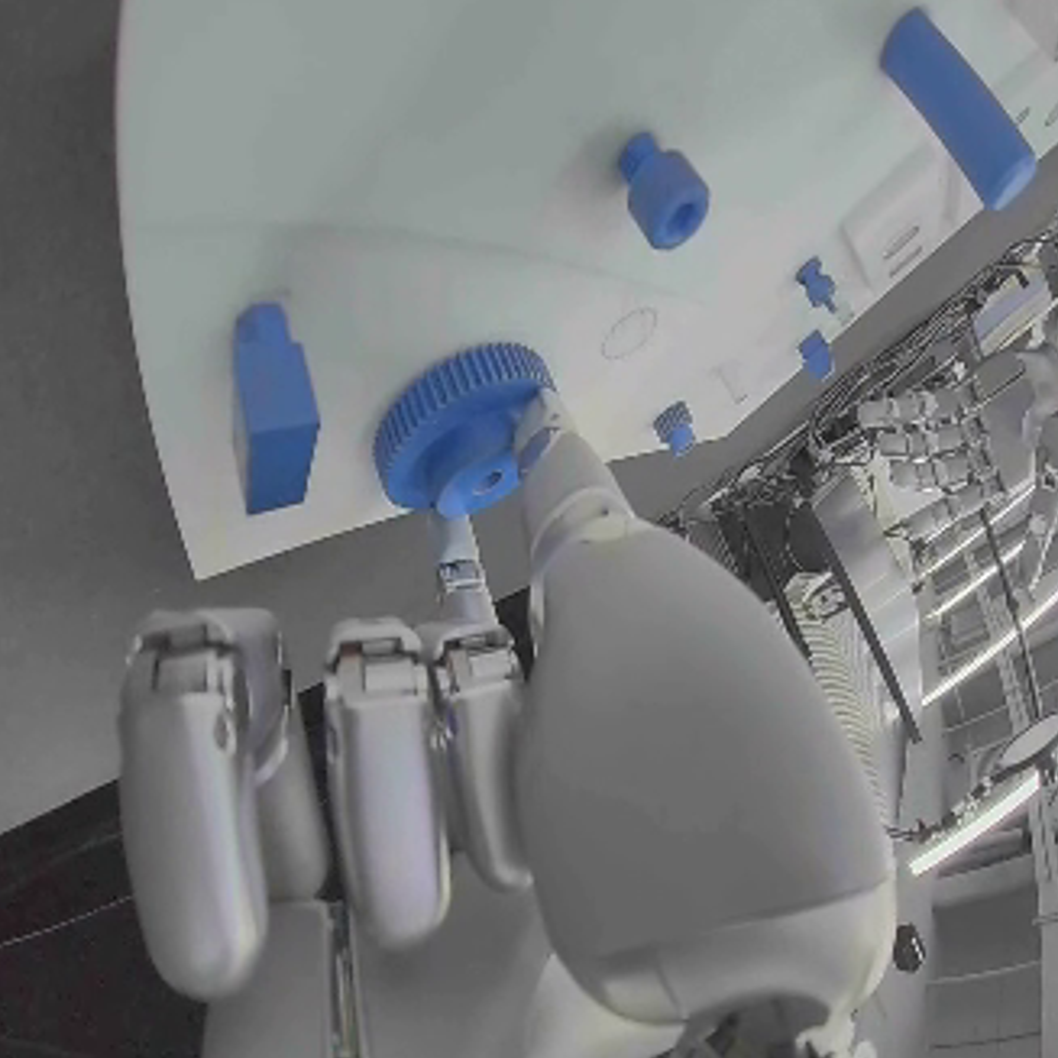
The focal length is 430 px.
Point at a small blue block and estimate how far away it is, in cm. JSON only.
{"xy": [273, 409], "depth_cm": 5.9}
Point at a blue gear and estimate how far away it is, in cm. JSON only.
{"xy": [444, 444], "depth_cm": 12.0}
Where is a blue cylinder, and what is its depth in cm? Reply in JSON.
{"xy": [668, 198], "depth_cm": 6.0}
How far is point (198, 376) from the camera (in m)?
0.06
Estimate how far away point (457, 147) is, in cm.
5.2
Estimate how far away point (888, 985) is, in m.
1.42
